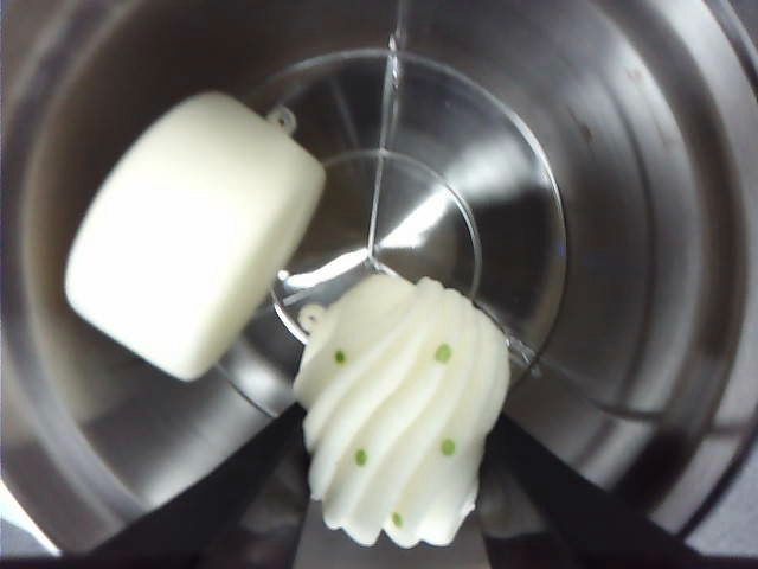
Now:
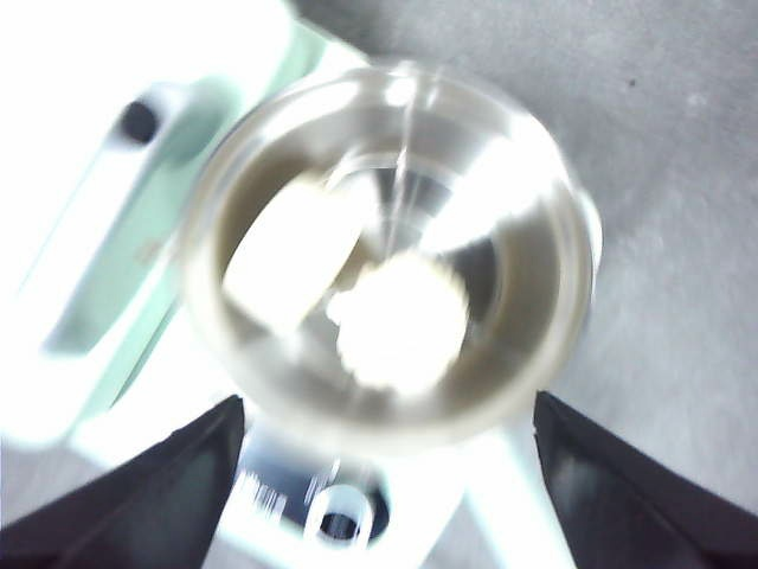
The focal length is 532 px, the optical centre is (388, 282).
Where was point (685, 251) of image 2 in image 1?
out of view
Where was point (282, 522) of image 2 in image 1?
out of view
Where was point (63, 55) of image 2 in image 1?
out of view
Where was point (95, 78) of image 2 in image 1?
out of view
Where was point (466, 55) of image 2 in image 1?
out of view
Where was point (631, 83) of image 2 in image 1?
out of view
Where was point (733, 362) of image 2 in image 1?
out of view
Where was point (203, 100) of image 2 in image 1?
out of view
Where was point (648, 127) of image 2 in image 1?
out of view
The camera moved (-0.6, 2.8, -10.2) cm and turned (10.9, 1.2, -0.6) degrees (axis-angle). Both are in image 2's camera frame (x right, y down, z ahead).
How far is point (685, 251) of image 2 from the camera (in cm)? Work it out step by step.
In image 1: out of view, so can't triangulate
Estimated depth ≈ 33.0 cm
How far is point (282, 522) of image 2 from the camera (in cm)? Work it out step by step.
In image 1: out of view, so can't triangulate
Estimated depth ≈ 28.3 cm
